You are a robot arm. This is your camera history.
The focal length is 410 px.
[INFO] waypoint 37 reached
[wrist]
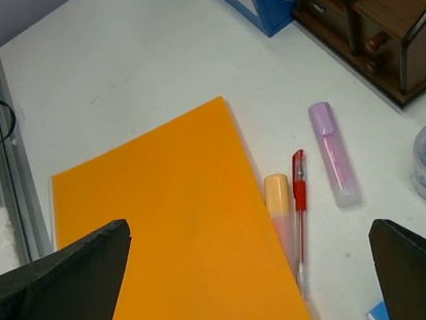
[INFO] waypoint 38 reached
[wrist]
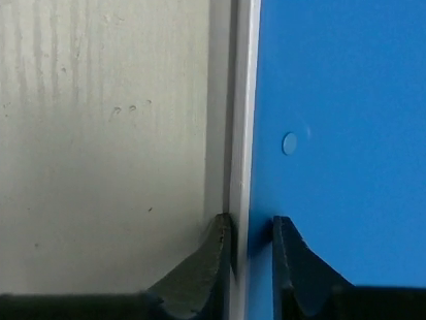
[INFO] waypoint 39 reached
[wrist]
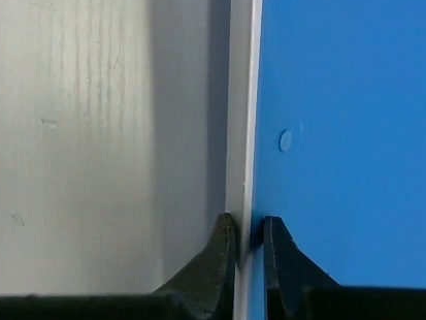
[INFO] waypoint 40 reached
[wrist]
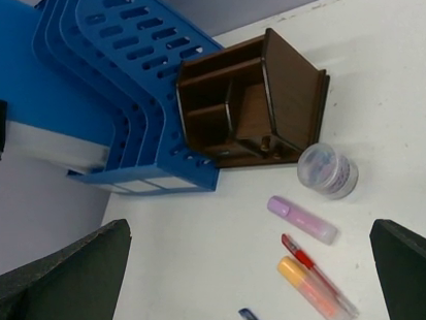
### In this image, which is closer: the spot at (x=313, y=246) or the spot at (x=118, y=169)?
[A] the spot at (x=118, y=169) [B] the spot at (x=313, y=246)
B

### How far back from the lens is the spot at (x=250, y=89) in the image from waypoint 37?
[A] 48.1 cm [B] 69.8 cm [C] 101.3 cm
A

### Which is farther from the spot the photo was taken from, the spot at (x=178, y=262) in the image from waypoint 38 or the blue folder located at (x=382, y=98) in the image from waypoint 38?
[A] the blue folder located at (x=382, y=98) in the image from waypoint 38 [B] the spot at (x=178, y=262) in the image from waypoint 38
A

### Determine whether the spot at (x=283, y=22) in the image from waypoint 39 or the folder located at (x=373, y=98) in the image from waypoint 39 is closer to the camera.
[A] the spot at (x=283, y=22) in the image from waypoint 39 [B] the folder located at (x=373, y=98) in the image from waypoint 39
A

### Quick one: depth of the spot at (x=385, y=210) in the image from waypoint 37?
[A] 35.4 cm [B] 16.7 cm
A

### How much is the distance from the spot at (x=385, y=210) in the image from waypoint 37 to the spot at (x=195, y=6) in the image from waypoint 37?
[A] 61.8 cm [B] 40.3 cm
B

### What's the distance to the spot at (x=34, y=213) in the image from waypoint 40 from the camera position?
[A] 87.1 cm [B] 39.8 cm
A

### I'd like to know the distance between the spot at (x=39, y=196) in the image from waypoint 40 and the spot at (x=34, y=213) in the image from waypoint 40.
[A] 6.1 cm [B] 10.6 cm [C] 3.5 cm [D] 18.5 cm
C

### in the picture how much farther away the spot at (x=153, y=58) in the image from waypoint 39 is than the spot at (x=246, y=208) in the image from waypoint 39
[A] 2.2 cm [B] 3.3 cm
B

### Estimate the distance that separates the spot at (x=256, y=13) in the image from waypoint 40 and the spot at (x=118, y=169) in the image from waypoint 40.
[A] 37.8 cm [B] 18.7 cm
A

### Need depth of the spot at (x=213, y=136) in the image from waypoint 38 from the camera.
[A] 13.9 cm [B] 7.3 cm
A

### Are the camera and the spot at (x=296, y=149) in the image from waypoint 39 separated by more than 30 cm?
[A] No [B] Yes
A

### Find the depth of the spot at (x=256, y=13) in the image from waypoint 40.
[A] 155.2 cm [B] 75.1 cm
B

